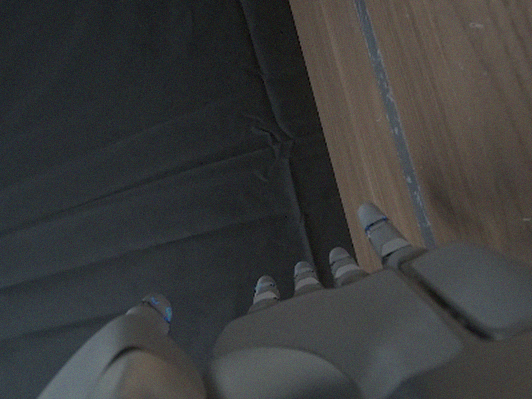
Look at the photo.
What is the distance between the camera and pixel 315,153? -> 50.5cm
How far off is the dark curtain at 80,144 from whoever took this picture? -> 53.8cm
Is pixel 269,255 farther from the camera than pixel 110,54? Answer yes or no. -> no
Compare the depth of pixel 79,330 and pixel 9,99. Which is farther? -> pixel 9,99
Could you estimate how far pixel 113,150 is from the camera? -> 53.1cm
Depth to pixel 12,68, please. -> 58.3cm
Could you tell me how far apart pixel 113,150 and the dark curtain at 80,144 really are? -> 6.6cm
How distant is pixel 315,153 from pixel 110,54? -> 42.1cm
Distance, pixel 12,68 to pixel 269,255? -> 60.0cm
